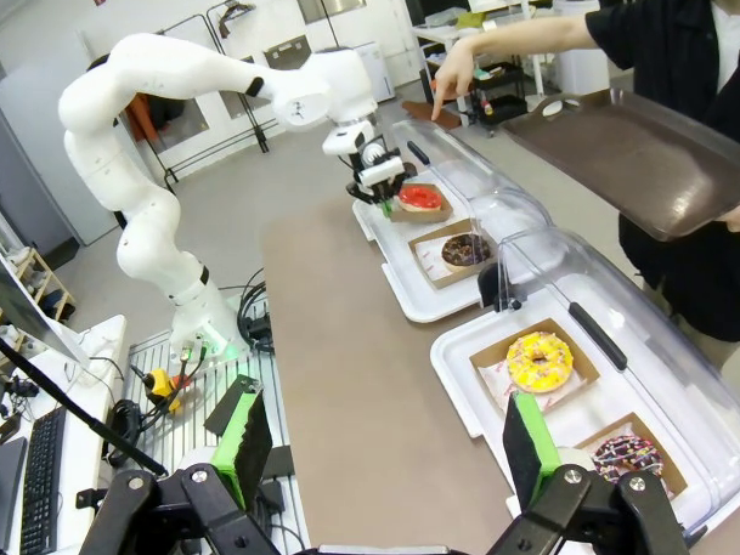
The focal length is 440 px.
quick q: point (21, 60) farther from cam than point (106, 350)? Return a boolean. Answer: True
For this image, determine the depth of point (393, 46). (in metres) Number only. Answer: 3.73
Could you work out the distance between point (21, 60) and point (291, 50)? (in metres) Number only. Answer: 2.45
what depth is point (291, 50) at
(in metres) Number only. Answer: 3.49
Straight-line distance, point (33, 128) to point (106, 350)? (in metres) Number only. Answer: 3.28
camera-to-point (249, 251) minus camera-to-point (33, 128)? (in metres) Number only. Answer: -0.40
